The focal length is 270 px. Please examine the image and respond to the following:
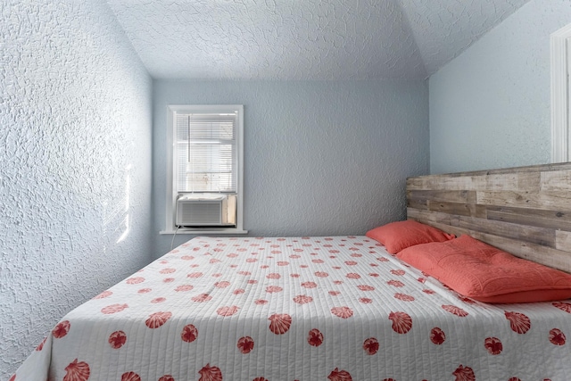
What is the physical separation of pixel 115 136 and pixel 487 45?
108 inches

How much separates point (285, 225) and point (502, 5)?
87.1 inches

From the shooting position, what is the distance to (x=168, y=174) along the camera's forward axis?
262 cm

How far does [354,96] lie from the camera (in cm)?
260

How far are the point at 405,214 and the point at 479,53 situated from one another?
4.63 ft

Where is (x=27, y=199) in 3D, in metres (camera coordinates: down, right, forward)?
(0.04, -1.23, 1.28)

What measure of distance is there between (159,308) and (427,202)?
208 cm

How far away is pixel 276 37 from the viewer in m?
2.18

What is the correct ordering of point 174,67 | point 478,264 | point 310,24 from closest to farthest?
point 478,264 → point 310,24 → point 174,67

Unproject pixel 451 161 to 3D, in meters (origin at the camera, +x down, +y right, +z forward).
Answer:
(-0.25, 1.43, 2.29)

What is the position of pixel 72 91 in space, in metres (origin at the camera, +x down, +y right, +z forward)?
(-0.58, -1.25, 1.57)

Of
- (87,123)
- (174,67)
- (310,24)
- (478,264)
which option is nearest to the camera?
(478,264)

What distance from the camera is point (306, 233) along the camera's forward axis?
261cm

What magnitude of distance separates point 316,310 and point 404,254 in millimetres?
908

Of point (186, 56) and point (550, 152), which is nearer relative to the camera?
point (550, 152)

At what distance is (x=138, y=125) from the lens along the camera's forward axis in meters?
2.34

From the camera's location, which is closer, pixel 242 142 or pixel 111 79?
pixel 111 79

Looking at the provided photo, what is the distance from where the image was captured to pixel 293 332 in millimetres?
924

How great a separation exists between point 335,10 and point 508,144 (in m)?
1.50

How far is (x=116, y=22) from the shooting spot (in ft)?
6.63

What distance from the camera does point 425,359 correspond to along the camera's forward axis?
913mm

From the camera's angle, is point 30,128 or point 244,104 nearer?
point 30,128

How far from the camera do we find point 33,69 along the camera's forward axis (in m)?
1.30
